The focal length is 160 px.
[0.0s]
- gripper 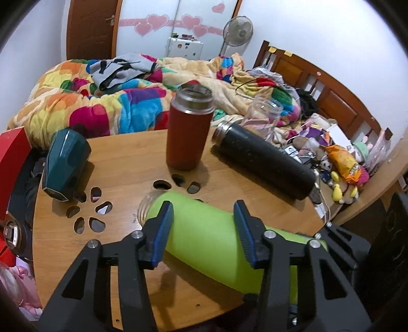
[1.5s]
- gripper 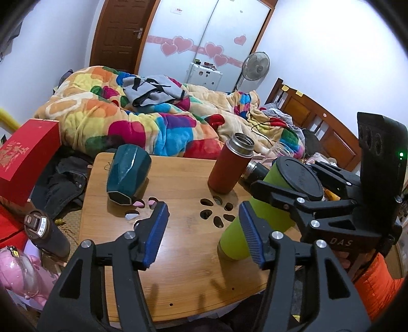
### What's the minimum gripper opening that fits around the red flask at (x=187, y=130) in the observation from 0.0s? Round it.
The estimated width of the red flask at (x=187, y=130) in the observation from 0.0s is 6 cm.

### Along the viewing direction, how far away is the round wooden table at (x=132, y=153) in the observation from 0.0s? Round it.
The distance from the camera to the round wooden table at (x=132, y=153) in the observation from 0.0s is 26 cm.

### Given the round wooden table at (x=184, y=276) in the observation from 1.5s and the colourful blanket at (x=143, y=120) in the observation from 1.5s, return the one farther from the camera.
Of the two, the round wooden table at (x=184, y=276) in the observation from 1.5s and the colourful blanket at (x=143, y=120) in the observation from 1.5s, the farther is the colourful blanket.

